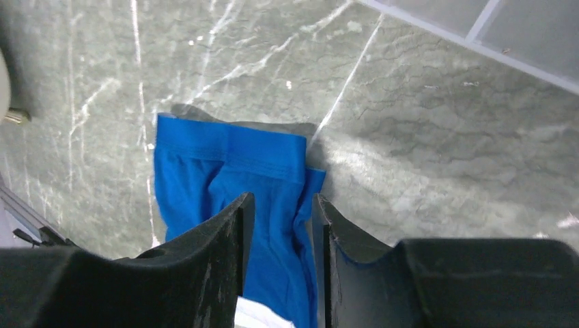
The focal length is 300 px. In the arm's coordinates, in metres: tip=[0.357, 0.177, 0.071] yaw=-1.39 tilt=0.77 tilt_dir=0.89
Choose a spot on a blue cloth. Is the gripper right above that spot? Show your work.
Blue cloth: at (220, 160)
Going straight down, the gripper lands at: (333, 167)
Error right in the image ≈ -0.087 m
Error up in the image ≈ -0.004 m
Image right, in the arm's axes = (cos(yaw), sin(yaw)) = (cos(-1.39), sin(-1.39)) = (0.180, -0.984)
Image up, in the arm's axes = (-sin(yaw), cos(yaw)) = (0.984, 0.180)
Move = error right × image right + error up × image up = -0.087 × (0.180, -0.984) + (-0.004) × (0.984, 0.180) = (-0.020, 0.085) m
Target = tip + move = (0.357, 0.177) + (-0.020, 0.085) = (0.337, 0.262) m
Distance to move = √((-0.020)² + 0.085²) = 0.087 m
Lined up (within 0.02 m)? 0.087 ≥ 0.02, so no
